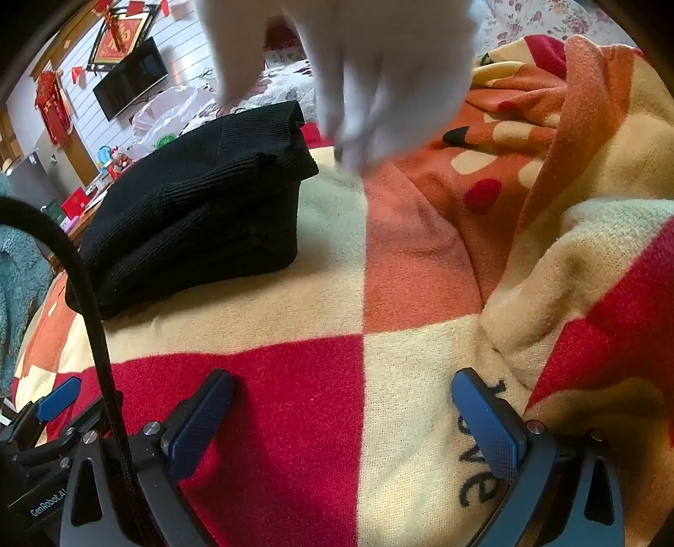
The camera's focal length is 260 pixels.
> Between the surface at (426, 241) and the surface at (183, 187), which is further from where the shot was taken?
the surface at (426, 241)
> Between the surface at (504, 203) and the surface at (202, 121), which is further from where the shot was taken?
the surface at (202, 121)
> Between the surface at (463, 313) and the surface at (414, 160), which is further from where the shot was taken?
the surface at (414, 160)
> What is the direct line distance between the surface at (504, 203) and the surface at (414, 160)?
about 10.2 cm
> Estimate how far from the lens the surface at (295, 238) is.
about 13.4 cm
> Distance from the surface at (426, 241) to the surface at (463, 313)?
about 5.2 cm
> Find the distance between the surface at (295, 238) and the surface at (202, 121).
about 46.3 cm
